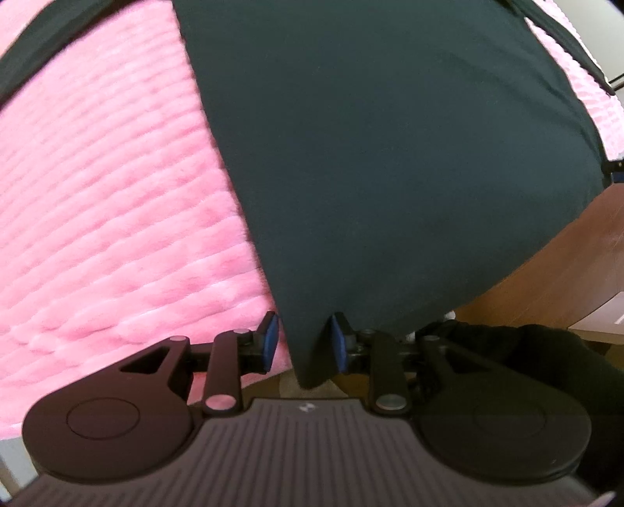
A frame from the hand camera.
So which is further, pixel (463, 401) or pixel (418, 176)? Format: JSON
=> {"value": "pixel (418, 176)"}
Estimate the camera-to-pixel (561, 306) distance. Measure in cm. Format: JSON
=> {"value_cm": 93.2}
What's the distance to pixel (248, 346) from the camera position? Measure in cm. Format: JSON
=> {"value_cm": 10.9}
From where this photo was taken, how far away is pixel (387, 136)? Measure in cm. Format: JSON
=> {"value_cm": 18.4}
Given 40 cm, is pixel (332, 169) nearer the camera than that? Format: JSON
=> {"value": true}
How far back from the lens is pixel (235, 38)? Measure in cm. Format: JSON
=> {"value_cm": 16.6}
